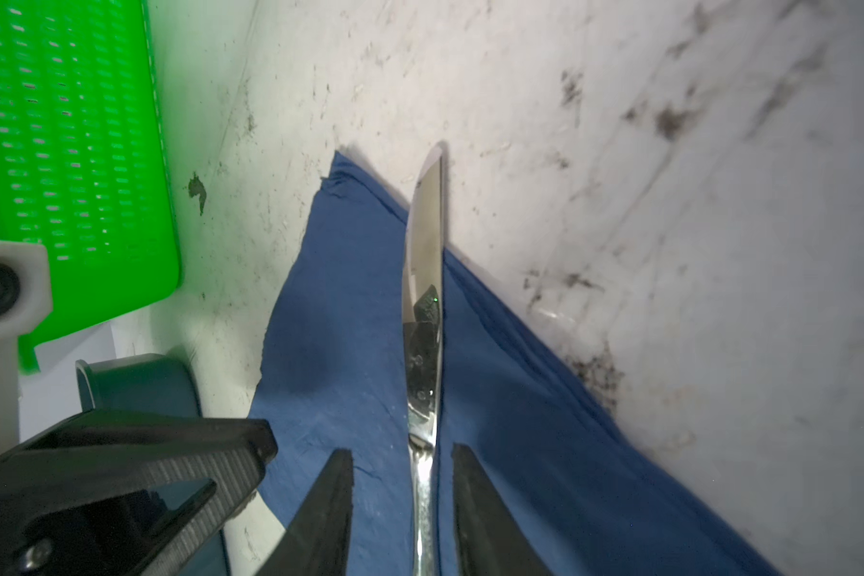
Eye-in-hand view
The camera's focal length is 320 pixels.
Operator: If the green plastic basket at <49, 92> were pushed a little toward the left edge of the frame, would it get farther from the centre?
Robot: yes
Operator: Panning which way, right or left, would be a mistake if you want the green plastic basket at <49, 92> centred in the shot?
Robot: right
